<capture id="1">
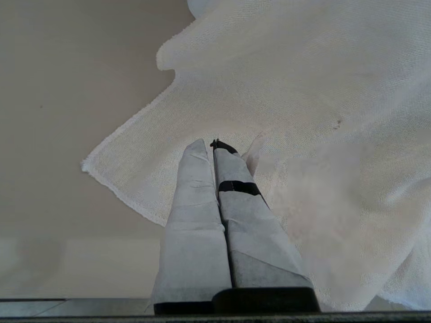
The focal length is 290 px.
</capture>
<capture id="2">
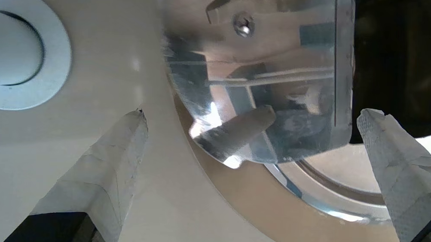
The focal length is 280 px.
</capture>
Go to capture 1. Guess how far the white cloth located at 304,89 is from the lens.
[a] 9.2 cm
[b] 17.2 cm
b

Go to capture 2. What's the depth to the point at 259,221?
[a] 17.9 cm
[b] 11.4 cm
a

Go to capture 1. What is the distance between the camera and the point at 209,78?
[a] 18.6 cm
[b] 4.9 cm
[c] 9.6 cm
a

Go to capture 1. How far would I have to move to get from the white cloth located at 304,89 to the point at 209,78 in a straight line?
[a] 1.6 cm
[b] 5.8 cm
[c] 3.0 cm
b

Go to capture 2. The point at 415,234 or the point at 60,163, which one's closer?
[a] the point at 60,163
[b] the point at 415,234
b

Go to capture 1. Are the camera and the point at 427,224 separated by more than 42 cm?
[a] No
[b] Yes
a

